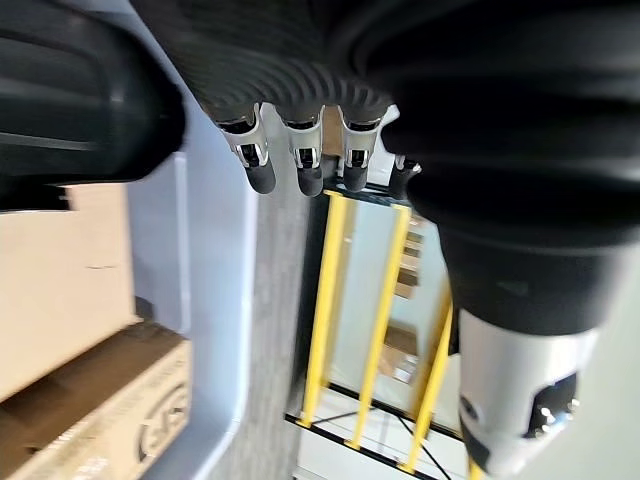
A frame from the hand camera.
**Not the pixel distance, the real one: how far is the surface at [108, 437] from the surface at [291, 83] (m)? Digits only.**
0.352

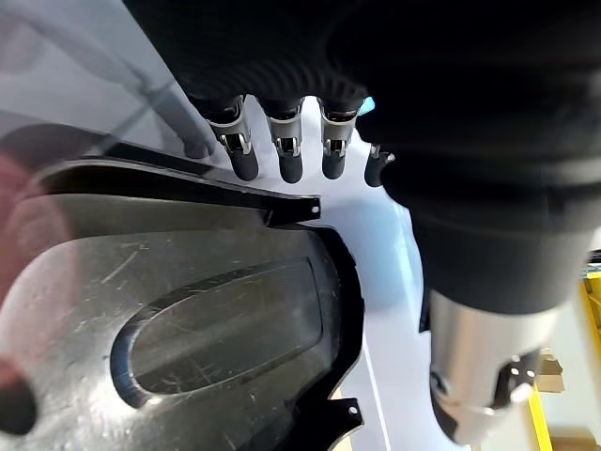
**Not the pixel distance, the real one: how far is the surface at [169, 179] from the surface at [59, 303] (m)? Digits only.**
0.073

